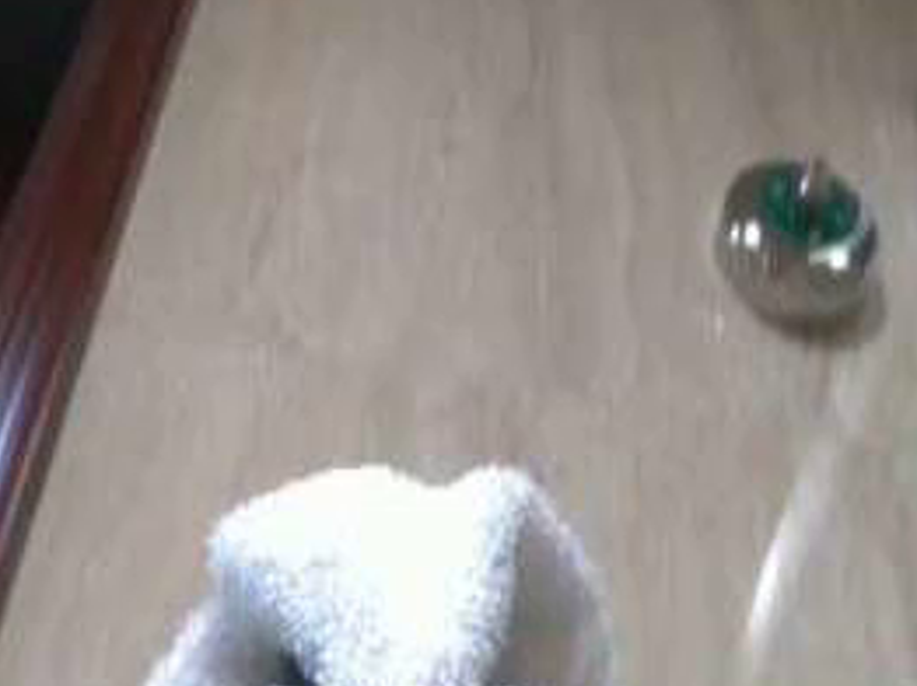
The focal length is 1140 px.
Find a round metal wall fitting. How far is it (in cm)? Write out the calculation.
Location: (796, 243)
Opposite edges: (715, 245), (876, 245)
Size in pixels = 876 − 715 = 161 px
Real size ≈ 9.2 cm
Depth = focal length × real size / size in pixels = 1140 × 9.2 / 161 = 65.1 cm
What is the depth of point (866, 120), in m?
0.791
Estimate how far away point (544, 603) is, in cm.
21.8
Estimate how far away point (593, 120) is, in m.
0.777
